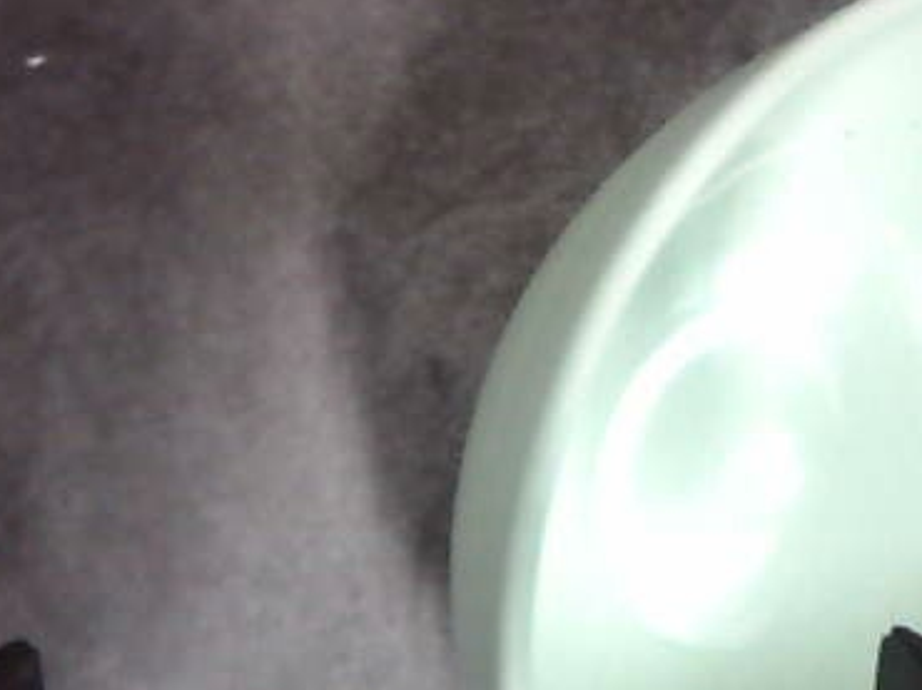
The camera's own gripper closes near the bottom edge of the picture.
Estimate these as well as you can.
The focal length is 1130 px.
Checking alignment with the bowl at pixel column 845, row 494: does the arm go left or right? Right
